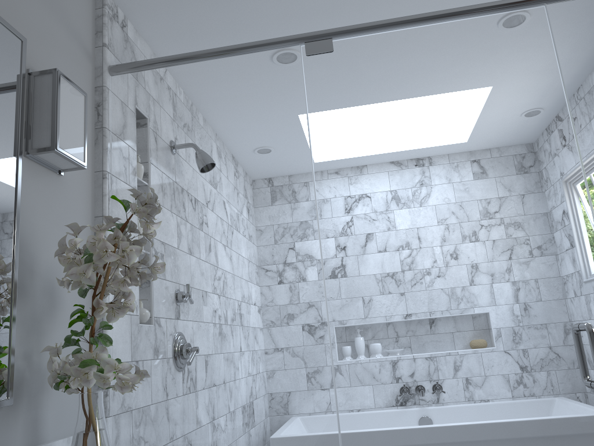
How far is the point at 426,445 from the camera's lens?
4.26m

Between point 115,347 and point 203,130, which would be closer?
point 115,347

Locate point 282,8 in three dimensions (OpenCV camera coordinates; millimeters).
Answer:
(-59, -897, 2152)

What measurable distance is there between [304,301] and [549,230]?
2.91 meters

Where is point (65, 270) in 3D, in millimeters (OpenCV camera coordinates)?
(-569, 118, 1265)

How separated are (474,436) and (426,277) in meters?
2.00

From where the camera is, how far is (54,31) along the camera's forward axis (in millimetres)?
1639

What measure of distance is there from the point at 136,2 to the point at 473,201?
5072 mm

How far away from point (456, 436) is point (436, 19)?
357 centimetres

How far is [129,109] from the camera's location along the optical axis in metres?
5.83

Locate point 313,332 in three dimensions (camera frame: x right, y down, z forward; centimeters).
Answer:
(19, 124, 585)

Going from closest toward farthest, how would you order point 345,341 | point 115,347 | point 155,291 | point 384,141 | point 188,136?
point 115,347 < point 155,291 < point 345,341 < point 188,136 < point 384,141

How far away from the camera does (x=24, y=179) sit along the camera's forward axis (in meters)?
1.40

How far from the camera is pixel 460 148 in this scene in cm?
655

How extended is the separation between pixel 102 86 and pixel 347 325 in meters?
4.44

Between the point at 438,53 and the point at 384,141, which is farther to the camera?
the point at 384,141

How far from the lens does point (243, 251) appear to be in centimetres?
624

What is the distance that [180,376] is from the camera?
14.9 ft

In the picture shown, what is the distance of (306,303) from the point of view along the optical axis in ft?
19.9

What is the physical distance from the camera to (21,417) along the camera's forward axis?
1280 mm

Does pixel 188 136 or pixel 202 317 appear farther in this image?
pixel 188 136

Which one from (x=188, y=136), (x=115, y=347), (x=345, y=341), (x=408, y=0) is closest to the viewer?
(x=408, y=0)

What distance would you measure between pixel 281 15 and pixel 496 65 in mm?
4394
